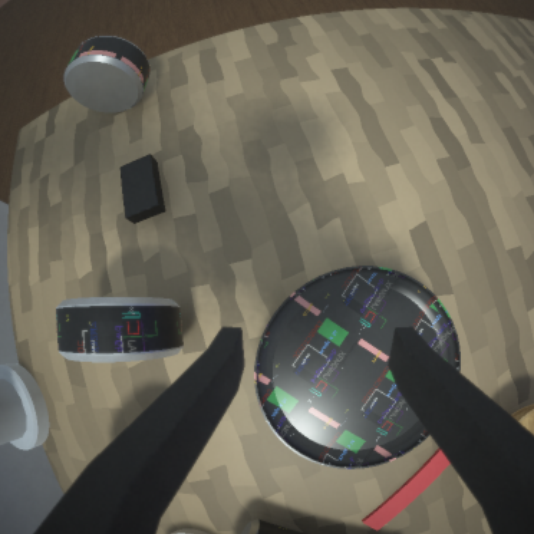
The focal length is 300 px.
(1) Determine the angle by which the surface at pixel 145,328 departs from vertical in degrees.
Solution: 36°.
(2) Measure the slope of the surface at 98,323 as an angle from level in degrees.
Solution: 18°.
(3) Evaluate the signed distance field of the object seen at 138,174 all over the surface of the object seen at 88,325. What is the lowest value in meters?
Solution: 0.069 m.
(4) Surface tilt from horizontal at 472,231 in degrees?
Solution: 0°.
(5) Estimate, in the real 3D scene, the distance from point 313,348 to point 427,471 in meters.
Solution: 0.145 m.
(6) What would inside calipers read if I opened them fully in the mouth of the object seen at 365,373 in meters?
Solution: 0.147 m.
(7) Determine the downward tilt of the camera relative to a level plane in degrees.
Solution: 79°.
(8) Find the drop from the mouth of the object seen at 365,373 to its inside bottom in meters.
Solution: 0.010 m.
